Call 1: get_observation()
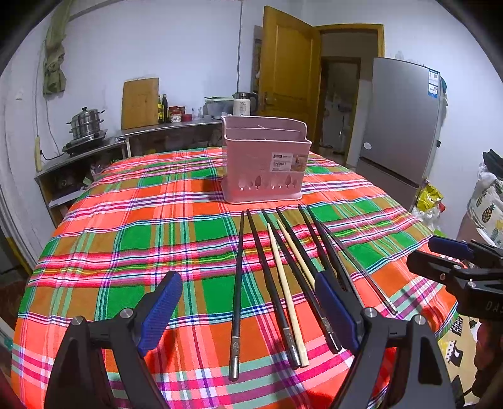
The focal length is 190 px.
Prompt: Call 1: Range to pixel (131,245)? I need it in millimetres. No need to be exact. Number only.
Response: 224

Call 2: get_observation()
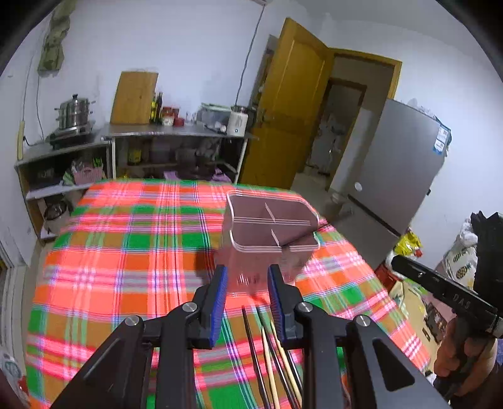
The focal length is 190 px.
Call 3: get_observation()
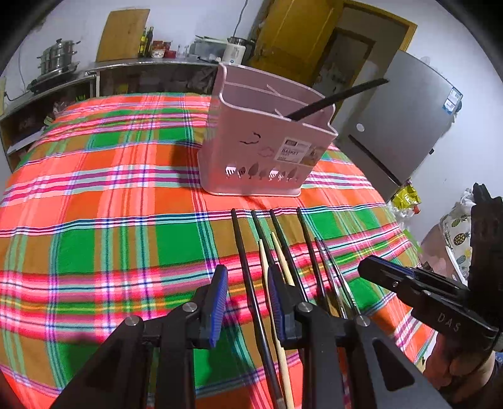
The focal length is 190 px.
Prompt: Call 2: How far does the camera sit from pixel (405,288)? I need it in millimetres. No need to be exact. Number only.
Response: 819

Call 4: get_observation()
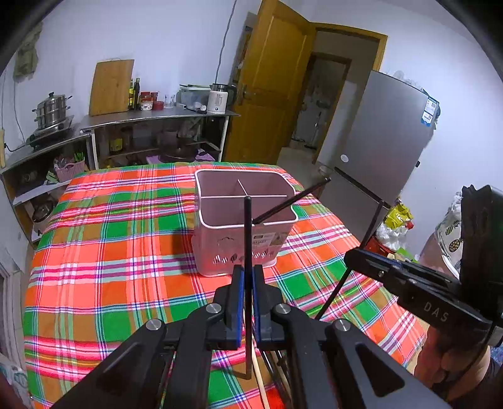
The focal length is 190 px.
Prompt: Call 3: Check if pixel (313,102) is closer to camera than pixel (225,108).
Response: No.

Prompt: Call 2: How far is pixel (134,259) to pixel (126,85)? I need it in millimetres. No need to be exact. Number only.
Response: 1475

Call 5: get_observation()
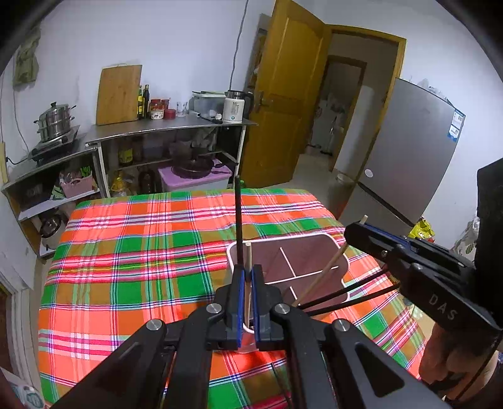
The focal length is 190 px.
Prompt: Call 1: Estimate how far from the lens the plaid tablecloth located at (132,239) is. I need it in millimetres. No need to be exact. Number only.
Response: 233

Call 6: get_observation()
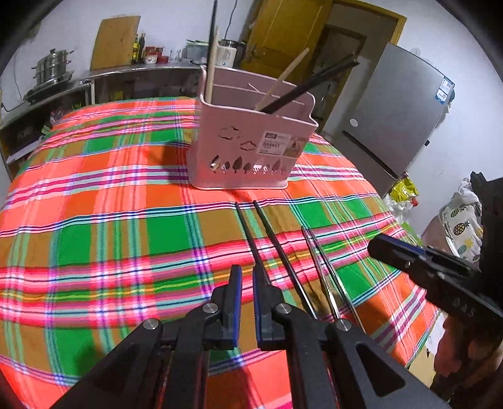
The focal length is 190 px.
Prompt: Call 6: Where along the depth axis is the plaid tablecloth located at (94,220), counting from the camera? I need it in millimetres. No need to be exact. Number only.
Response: 158

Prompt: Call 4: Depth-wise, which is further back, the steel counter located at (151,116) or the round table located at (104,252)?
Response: steel counter

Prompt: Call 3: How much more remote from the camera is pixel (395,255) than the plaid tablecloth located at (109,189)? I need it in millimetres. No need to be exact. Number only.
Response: 99

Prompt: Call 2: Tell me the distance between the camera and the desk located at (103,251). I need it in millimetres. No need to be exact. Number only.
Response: 282

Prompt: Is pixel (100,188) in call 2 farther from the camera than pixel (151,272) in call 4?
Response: Yes.

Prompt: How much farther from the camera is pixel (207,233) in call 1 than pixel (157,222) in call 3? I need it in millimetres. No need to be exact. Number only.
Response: 84

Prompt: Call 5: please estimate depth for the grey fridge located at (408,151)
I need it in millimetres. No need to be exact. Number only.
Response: 762

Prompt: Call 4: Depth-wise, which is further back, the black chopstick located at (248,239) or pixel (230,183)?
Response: pixel (230,183)

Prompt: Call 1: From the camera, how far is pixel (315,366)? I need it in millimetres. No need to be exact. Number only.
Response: 121

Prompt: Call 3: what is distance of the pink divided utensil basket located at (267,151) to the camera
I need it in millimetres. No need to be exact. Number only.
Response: 201

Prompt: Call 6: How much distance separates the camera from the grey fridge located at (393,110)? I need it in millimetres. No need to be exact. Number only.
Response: 754

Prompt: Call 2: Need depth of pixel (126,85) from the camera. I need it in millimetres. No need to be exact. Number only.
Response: 972

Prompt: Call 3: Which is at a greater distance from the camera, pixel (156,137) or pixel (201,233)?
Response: pixel (156,137)

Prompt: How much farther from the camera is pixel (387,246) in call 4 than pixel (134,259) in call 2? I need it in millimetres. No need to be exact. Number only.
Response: 838

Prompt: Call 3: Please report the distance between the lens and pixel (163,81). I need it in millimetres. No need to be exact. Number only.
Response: 1109

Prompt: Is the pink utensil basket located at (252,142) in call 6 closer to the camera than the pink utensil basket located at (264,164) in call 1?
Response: Yes.

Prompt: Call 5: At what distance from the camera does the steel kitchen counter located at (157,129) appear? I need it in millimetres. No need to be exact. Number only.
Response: 935

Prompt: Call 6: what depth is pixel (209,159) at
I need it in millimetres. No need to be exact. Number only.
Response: 213

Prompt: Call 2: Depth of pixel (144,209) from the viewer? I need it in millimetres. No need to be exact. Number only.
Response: 414

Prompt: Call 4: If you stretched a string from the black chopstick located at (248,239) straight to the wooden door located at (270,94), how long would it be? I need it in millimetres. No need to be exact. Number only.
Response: 1905

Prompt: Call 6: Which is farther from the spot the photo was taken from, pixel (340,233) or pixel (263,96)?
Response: pixel (340,233)

